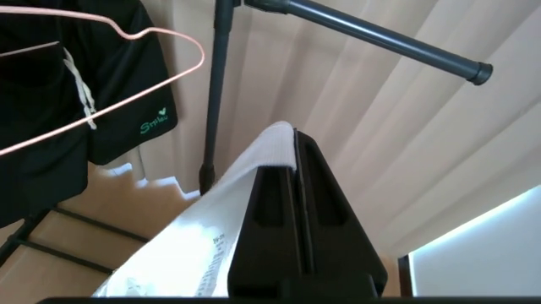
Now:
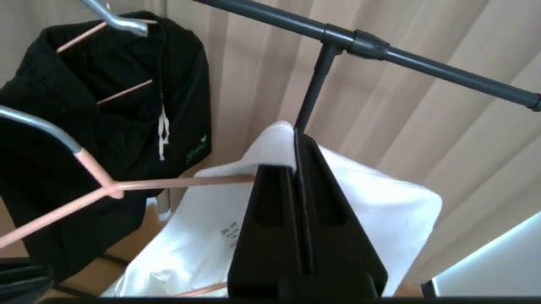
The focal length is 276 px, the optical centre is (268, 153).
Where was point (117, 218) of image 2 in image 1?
[55, 187]
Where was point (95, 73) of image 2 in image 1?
out of view
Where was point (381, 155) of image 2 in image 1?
[353, 129]
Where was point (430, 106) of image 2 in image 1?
[403, 76]
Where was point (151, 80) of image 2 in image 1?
[57, 42]
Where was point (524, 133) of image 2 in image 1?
[507, 109]
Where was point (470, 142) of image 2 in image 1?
[447, 117]
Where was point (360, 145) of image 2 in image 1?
[330, 117]
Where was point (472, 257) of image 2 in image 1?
[448, 236]
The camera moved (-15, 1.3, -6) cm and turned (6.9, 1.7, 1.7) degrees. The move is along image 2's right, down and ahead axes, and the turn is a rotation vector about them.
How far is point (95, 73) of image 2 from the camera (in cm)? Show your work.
In image 1: out of view, so can't triangulate
Depth: about 48.0 cm
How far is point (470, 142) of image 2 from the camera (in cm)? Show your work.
In image 1: (447, 117)
Lens distortion: small
With the camera's turn undone = (447, 117) rotated by (-6.9, -1.7, -1.7) degrees = (433, 146)
Parallax in x = 433 - 470 = -37 px
Pixels from centre = 433 - 268 = 165 px
Depth = (focal length * move right - pixels from centre * move ahead) / parallax = (276 * (-15) - 165 * (-6)) / (-37) = (-4140 - (-990)) / (-37) = -3150 / (-37) = 85.1 cm
